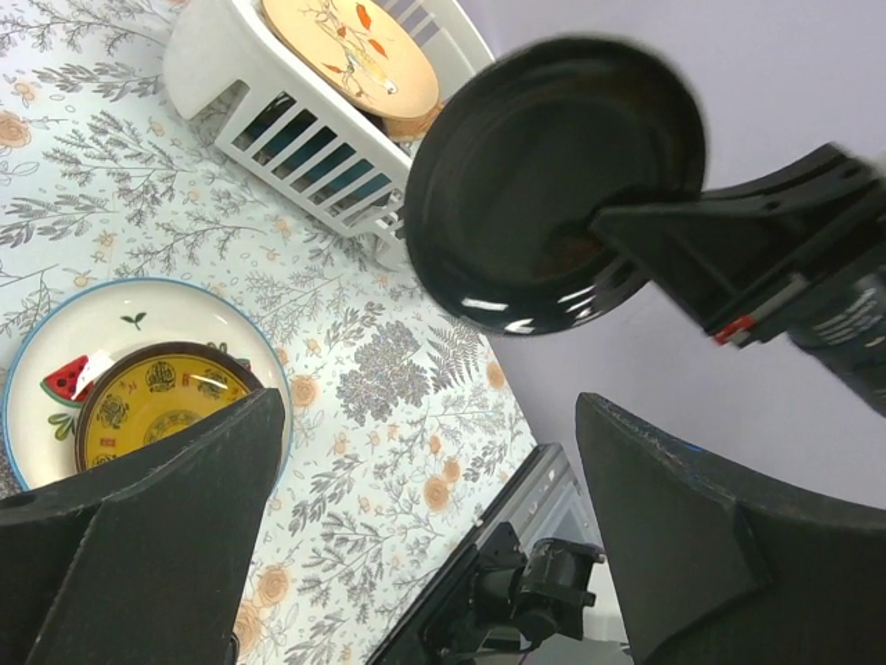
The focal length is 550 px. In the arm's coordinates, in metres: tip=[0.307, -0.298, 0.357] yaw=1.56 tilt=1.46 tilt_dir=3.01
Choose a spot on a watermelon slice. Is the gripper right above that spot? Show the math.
Watermelon slice: pixel (60, 384)
Where the gripper would land: (47, 540)
Gap right in the picture ≈ -0.028 m (measured parallel to the ground, though from here the point appears right of the landing spot)
Gap up in the picture ≈ 0.092 m
Picture right, in the arm's axes = (cos(yaw), sin(yaw)) = (cos(1.56), sin(1.56)) = (0.011, 1.000)
Picture up, in the arm's axes = (-sin(yaw), cos(yaw)) = (-1.000, 0.011)
Move = gap right × picture right + gap up × picture up = -0.028 × (0.011, 1.000) + 0.092 × (-1.000, 0.011) = (-0.092, -0.027) m
Target = tip + move = (0.307, -0.298) + (-0.092, -0.027) = (0.215, -0.325) m
Length of the move = √((-0.092)² + (-0.027)²) = 0.096 m
Lined up (within 0.02 m)? 0.096 ≥ 0.02, so no
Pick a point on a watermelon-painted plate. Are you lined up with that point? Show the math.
Watermelon-painted plate: pixel (112, 319)
Where the gripper would land: (47, 540)
Gap right in the picture ≈ -0.013 m (measured parallel to the ground, though from here the point appears right of the landing spot)
Gap up in the picture ≈ 0.149 m
Picture right, in the arm's axes = (cos(yaw), sin(yaw)) = (cos(1.56), sin(1.56)) = (0.011, 1.000)
Picture up, in the arm's axes = (-sin(yaw), cos(yaw)) = (-1.000, 0.011)
Move = gap right × picture right + gap up × picture up = -0.013 × (0.011, 1.000) + 0.149 × (-1.000, 0.011) = (-0.149, -0.011) m
Target = tip + move = (0.307, -0.298) + (-0.149, -0.011) = (0.158, -0.309) m
Length of the move = √((-0.149)² + (-0.011)²) = 0.149 m
Lined up (within 0.02 m)? 0.149 ≥ 0.02, so no
